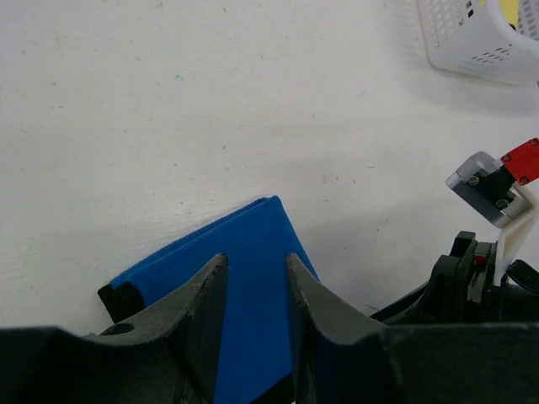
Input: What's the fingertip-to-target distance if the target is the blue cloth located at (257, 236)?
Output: 109 mm
